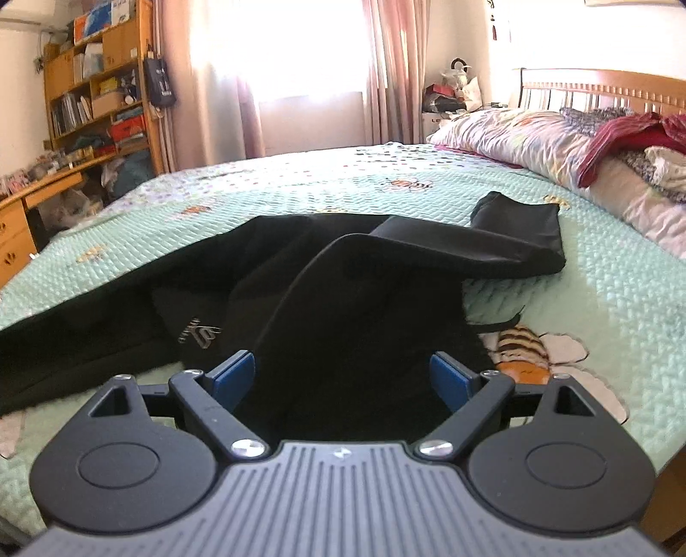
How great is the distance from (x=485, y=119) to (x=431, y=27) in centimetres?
147.7

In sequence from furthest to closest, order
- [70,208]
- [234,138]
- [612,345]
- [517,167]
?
[234,138] → [70,208] → [517,167] → [612,345]

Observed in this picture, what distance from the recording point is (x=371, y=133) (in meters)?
2.35

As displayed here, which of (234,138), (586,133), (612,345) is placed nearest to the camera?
(612,345)

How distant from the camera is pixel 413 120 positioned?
2.26 m

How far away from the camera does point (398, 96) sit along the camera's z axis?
2206 mm

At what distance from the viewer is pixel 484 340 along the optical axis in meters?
0.30

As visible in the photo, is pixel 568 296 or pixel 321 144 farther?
pixel 321 144

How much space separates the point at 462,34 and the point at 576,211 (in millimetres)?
2377

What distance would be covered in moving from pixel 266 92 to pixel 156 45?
3.362ft

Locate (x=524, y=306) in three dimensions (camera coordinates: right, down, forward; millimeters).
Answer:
(215, 33, 338)

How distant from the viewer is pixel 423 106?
2209mm

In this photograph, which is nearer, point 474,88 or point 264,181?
point 264,181

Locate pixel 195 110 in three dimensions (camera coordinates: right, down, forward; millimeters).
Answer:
(-1104, -1263, 1991)

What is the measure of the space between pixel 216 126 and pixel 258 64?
1.993 feet

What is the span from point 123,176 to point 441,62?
265.1cm

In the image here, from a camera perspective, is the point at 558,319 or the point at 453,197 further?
the point at 453,197

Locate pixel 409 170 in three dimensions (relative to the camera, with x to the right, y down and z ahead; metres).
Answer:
(0.224, -0.365, 1.034)

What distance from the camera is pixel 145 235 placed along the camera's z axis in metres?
0.67

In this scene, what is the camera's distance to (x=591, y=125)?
700 millimetres

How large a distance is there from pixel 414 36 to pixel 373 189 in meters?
2.08

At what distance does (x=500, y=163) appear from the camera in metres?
1.10

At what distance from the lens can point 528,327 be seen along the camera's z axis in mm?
306
